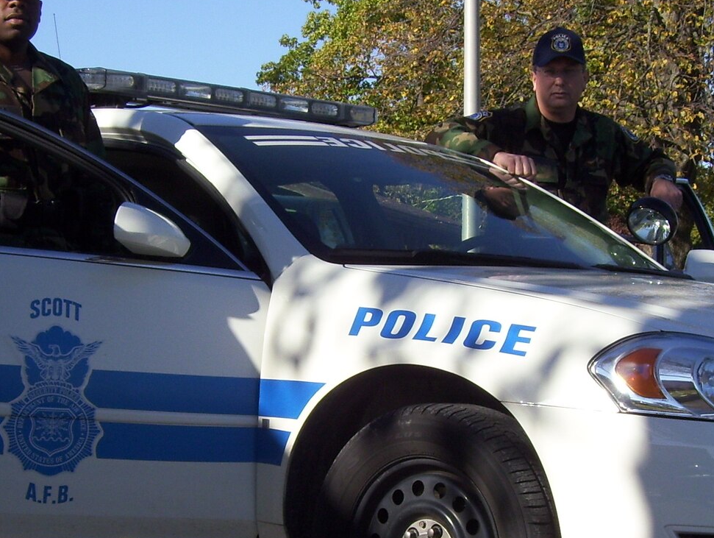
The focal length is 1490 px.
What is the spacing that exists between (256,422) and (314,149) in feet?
3.43

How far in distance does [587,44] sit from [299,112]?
1438 centimetres

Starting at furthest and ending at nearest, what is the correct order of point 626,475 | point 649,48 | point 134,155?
point 649,48 → point 134,155 → point 626,475

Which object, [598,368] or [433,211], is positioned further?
[433,211]

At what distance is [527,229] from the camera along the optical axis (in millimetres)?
4781

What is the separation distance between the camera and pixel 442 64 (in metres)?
20.4

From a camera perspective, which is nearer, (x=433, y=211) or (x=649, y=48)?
(x=433, y=211)

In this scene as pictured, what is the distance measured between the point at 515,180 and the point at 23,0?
1791mm

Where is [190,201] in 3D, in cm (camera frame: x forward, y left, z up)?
(459, 51, 21)

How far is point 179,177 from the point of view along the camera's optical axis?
15.3 ft

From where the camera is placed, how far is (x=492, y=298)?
148 inches

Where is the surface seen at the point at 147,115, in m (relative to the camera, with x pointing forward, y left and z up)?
(4.83, 0.68, 0.49)

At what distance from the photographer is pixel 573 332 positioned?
11.7 ft

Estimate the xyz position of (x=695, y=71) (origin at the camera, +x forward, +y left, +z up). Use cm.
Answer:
(1881, -423, 245)

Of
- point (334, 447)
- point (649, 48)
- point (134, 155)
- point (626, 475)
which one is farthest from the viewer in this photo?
point (649, 48)

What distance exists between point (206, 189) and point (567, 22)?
614 inches

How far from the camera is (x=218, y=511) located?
4044 millimetres

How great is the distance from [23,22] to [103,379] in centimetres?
147

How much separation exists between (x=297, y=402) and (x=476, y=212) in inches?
43.2

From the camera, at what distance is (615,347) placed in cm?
351

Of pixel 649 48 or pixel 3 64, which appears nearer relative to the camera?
pixel 3 64

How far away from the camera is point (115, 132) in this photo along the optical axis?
4933mm

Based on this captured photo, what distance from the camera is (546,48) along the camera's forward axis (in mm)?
6287
